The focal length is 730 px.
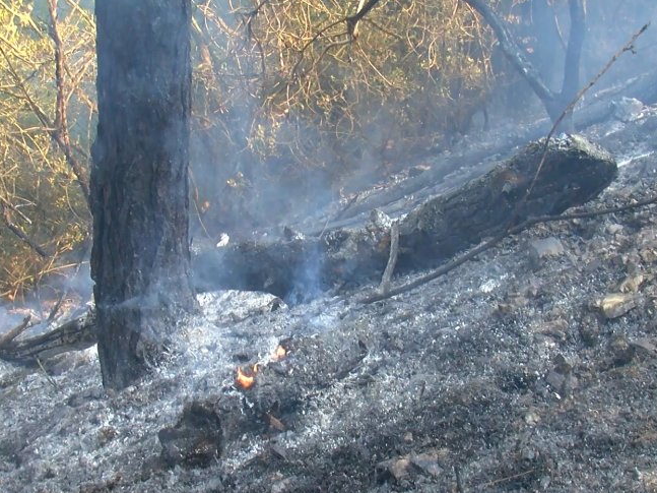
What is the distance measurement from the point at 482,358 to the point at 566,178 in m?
1.47

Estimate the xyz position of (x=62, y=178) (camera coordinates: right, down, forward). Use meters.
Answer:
(-2.56, -0.65, 6.95)

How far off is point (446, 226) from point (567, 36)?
748 cm

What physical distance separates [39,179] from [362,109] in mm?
3813

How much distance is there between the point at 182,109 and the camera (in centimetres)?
359

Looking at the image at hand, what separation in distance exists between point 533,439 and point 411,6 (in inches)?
244

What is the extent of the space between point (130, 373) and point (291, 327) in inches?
36.2

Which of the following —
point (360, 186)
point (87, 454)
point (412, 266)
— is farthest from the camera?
point (360, 186)

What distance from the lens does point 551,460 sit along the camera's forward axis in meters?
2.39

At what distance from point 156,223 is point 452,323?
5.13 ft

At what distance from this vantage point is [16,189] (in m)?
6.80

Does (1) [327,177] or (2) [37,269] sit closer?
(2) [37,269]

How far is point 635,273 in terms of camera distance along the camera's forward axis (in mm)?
3574

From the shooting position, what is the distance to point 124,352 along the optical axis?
378 centimetres

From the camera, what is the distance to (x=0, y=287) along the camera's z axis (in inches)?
261

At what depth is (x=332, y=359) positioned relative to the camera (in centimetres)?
349

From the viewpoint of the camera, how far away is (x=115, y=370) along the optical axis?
381cm

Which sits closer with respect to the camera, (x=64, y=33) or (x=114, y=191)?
(x=114, y=191)

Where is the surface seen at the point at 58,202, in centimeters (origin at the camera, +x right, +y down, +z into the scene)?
(-264, -43, 706)

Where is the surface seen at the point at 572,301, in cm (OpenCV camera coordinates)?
(115, 26, 354)

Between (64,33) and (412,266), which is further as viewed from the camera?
(64,33)

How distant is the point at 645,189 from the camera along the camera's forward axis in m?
4.68

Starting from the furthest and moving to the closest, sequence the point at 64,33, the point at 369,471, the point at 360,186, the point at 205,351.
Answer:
1. the point at 360,186
2. the point at 64,33
3. the point at 205,351
4. the point at 369,471
